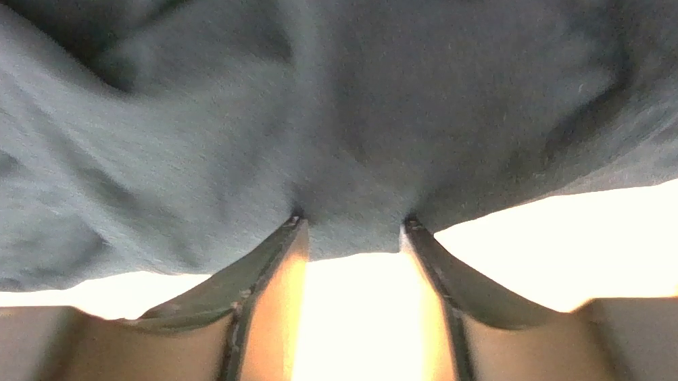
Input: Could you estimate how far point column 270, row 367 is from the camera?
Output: roughly 3.5 inches
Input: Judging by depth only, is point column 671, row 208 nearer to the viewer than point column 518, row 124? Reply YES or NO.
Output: NO
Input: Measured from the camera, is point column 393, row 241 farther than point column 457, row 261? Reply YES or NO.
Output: YES
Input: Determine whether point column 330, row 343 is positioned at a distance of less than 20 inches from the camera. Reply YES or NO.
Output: YES
